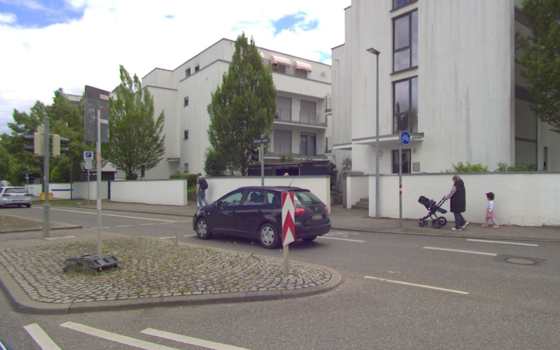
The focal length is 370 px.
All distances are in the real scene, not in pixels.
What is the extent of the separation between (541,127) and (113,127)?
92.4 feet

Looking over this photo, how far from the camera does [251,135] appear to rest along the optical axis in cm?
2113

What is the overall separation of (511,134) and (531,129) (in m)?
3.78

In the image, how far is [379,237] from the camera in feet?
33.6

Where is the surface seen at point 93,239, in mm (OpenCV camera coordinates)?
(-4981, 1676, 10294)

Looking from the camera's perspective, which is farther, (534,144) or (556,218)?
(534,144)

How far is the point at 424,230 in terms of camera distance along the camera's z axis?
35.1ft

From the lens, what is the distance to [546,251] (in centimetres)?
758

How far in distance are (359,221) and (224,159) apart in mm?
16356

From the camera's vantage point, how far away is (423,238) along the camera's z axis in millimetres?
9717

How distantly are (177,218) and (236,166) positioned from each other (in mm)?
6893

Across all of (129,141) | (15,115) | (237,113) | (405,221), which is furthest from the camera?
(15,115)

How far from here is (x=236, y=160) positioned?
21.7 meters

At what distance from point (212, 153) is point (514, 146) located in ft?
59.1

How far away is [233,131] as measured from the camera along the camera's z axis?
21455 millimetres

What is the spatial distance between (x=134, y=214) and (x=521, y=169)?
18141mm

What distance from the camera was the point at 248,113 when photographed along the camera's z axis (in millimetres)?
21092

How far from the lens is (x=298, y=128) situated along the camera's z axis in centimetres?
3233

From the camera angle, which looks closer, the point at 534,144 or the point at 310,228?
the point at 310,228

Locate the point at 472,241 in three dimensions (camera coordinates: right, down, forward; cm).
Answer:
(485, 163, 905)

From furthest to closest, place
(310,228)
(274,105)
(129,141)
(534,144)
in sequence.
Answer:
1. (129,141)
2. (274,105)
3. (534,144)
4. (310,228)

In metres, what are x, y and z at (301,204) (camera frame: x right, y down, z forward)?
(0.54, 0.72, 9.37)

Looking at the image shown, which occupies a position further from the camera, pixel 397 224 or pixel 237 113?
pixel 237 113
